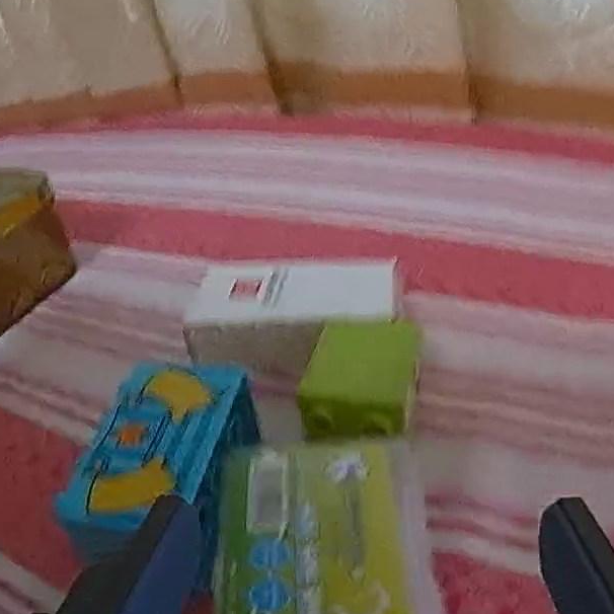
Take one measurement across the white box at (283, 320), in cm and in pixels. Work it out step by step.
Actual size ~ 7.5 cm
Edges: (184, 321), (393, 319)
Size in pixels = sqrt((393 - 184)**2 + (321 - 319)**2) = 209 px
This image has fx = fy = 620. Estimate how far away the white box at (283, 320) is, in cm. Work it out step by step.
Depth = focal length * actual size / size in pixels = 620 * 7.5 / 209 = 22.2 cm
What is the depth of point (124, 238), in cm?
32.8
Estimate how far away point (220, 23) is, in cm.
42.7
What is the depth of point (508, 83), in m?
0.418
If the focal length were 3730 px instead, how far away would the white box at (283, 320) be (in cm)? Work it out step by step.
Depth = focal length * actual size / size in pixels = 3730 * 7.5 / 209 = 133.9 cm
